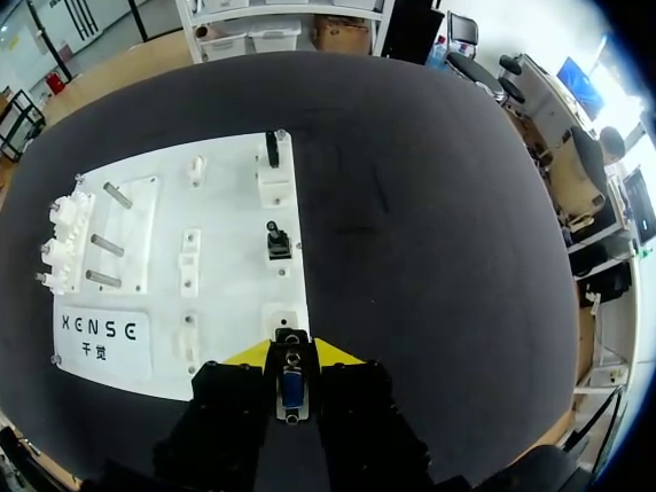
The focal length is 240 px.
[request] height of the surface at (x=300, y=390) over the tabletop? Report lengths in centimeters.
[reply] 9.8
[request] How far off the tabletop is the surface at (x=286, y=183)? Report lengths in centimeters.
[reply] 2.7
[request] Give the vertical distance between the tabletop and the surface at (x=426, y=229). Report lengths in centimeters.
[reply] 0.0
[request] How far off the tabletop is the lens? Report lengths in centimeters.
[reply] 19.6
